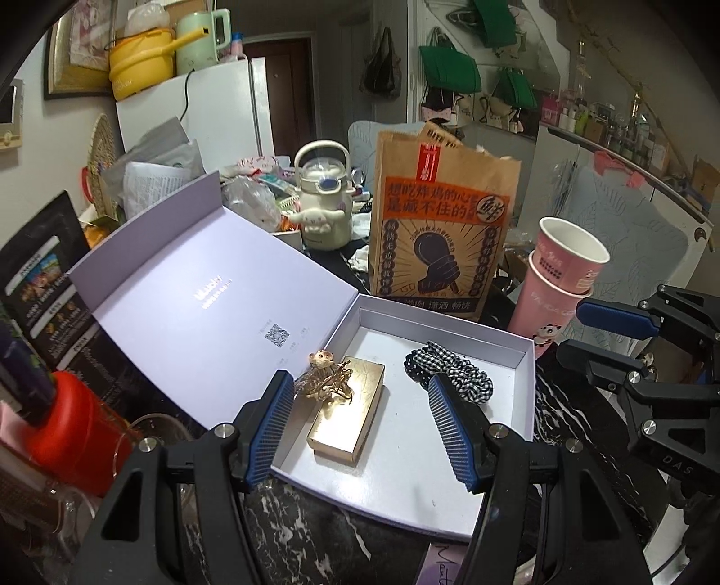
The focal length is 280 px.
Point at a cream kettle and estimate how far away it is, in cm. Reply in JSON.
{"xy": [322, 198], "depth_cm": 42.2}
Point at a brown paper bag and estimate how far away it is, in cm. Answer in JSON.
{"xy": [443, 225], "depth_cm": 27.6}
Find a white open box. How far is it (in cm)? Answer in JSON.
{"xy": [450, 509], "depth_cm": 19.7}
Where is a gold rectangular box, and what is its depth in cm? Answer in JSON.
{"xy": [349, 416], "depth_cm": 23.7}
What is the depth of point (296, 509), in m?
0.20
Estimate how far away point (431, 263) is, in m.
0.30
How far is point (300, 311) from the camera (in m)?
0.28
